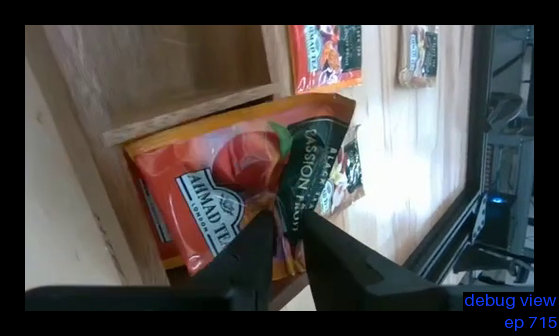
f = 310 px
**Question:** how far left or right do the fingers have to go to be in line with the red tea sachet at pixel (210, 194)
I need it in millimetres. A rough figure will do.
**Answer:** left 26

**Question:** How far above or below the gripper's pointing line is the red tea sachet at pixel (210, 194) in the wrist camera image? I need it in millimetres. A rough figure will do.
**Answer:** up 13

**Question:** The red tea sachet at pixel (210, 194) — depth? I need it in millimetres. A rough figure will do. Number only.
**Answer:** 98

